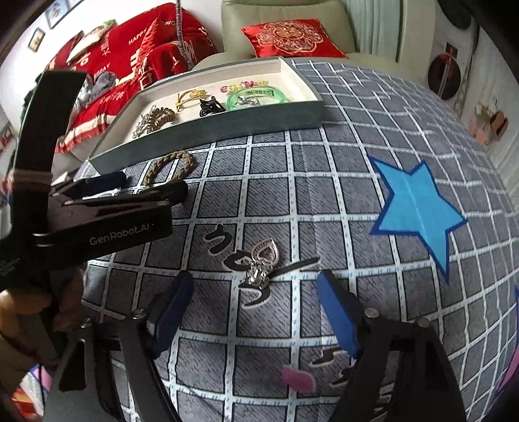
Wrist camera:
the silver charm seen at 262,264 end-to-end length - 3.4 cm.
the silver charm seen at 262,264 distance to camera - 12.7 cm.
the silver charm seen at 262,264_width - 1.6 cm.
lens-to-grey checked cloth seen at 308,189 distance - 15.7 cm.
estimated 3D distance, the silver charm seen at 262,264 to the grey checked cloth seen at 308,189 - 7.3 cm.
